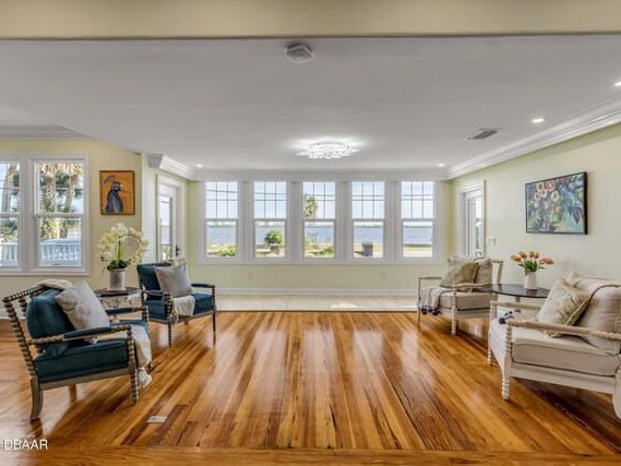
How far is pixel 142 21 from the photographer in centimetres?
191

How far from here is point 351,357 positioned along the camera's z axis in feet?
11.5

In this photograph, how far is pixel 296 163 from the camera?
228 inches

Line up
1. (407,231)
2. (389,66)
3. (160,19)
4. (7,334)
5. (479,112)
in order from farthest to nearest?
(407,231), (7,334), (479,112), (389,66), (160,19)

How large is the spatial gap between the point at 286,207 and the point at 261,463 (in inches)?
206

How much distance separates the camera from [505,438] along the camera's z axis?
220 cm

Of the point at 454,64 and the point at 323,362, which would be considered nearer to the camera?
the point at 454,64

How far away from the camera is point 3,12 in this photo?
1.92 meters

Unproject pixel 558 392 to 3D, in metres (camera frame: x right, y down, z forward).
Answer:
(2.06, 1.32, 2.80)

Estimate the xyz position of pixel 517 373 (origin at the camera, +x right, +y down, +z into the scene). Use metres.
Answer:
(1.61, 1.10, 2.63)

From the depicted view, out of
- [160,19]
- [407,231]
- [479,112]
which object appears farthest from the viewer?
[407,231]

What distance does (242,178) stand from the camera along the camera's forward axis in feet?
22.2

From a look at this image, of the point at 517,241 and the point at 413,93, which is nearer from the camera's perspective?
the point at 413,93

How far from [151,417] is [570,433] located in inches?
114

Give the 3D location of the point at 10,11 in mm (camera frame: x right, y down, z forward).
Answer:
(-1726, -1273, 1923)

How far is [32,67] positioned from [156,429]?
2593 mm

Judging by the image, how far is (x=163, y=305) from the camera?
388 centimetres

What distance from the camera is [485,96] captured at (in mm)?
2797

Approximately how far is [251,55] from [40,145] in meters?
4.37

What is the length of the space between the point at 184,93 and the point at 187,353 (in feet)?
8.61

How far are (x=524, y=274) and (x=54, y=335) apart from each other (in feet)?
16.8

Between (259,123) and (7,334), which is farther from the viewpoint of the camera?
(7,334)

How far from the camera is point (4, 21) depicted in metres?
1.92
